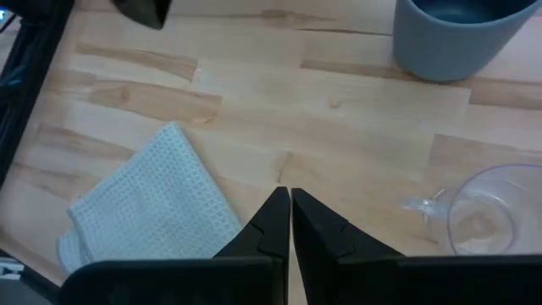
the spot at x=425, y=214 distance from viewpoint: 8.8 inches.
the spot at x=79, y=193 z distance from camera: 14.1 inches.
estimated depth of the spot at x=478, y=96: 8.9 inches.
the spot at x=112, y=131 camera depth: 14.2 inches.
